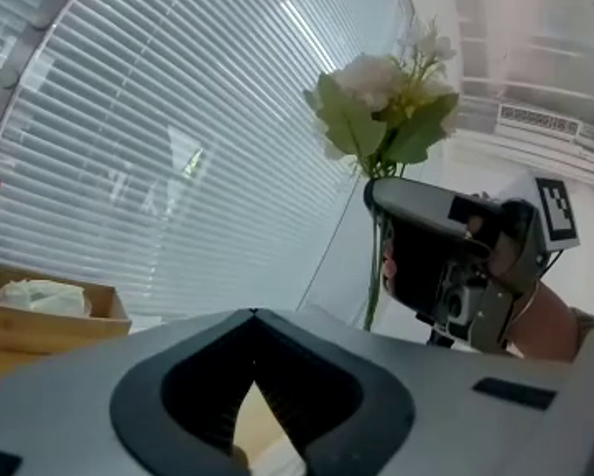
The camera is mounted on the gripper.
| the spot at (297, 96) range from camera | 23.9 inches |
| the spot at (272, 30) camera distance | 18.2 inches |
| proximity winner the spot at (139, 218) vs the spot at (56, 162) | the spot at (56, 162) |
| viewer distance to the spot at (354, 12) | 25.3 inches |
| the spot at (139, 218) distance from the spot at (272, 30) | 21.0 inches |
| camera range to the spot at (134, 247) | 17.4 inches |
